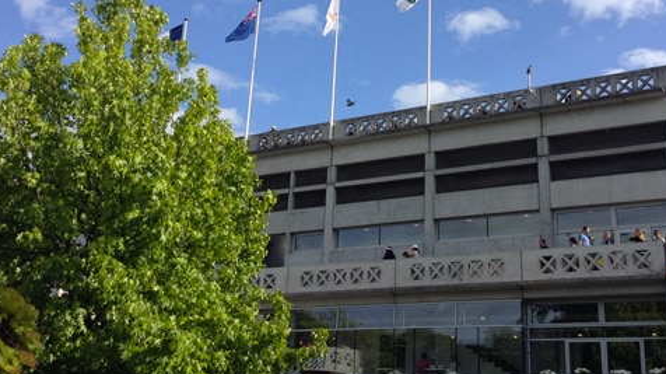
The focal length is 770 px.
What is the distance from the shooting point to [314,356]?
2059cm

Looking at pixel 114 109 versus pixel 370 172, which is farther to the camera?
pixel 370 172

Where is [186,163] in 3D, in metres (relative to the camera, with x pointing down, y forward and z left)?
(-0.57, 18.57, 3.49)

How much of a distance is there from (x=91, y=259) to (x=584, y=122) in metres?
22.0

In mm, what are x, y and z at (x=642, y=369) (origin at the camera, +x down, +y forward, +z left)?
(6223, 25791, -10589)

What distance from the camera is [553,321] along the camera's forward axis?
1104 inches

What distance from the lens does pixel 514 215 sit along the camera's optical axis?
32.1m

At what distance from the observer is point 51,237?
16776 mm

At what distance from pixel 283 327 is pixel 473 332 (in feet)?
38.7

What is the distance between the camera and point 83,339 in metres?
15.7

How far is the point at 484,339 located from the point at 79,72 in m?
17.9

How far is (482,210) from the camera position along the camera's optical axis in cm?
3250

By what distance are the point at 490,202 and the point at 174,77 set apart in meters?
16.8

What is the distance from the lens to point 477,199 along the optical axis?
107 feet

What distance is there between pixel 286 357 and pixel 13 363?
40.8 feet

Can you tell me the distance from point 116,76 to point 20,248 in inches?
179

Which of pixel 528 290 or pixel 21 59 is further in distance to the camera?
pixel 528 290

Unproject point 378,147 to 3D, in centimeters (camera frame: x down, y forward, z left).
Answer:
(-185, 3612, -216)

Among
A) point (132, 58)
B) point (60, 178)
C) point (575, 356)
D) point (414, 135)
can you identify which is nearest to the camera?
point (60, 178)

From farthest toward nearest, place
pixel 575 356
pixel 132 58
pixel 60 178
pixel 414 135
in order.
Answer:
pixel 414 135 > pixel 575 356 > pixel 132 58 > pixel 60 178

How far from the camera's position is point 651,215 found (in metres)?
29.3

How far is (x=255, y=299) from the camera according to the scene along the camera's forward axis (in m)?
19.9

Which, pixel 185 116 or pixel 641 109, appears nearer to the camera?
pixel 185 116
